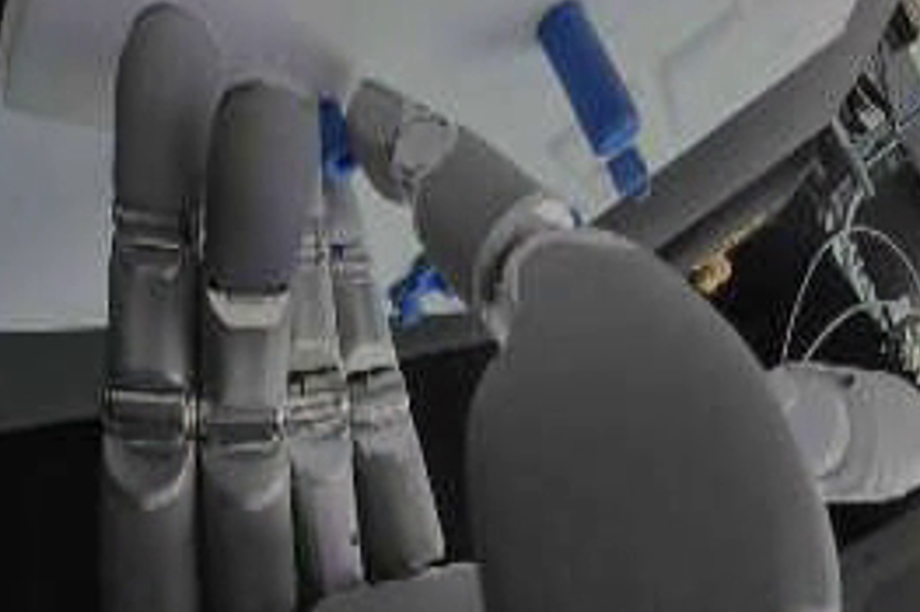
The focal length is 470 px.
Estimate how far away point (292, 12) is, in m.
0.100
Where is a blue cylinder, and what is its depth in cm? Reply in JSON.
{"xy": [571, 47], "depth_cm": 12.9}
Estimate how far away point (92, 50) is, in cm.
7.9
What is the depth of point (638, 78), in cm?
21.2
